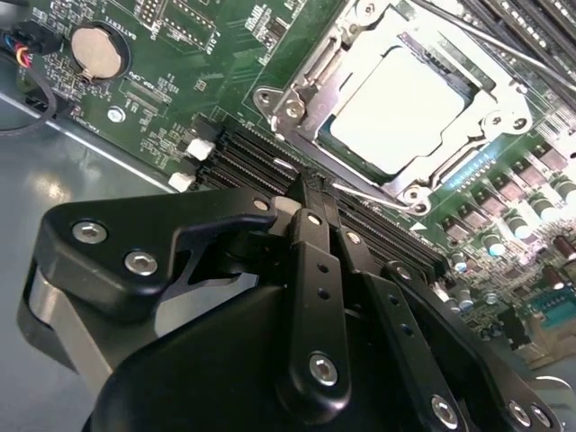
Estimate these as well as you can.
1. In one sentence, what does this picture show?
It shows a black mechanical gripper held over a green computer motherboard.
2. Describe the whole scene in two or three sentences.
A black robotic gripper with several bolted links reaches over a green computer circuit board. The board has a metal-framed processor socket, a row of dark memory slots, a round coin battery and many small components. A plain grey metal surface is visible along the left side.
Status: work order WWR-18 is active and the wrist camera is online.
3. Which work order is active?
The active work order is WWR-18.
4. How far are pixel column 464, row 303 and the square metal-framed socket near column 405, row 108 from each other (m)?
0.128
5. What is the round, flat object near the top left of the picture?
It is a coin cell battery in a black holder.
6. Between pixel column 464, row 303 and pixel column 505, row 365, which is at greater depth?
pixel column 464, row 303
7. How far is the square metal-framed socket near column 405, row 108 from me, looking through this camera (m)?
0.143
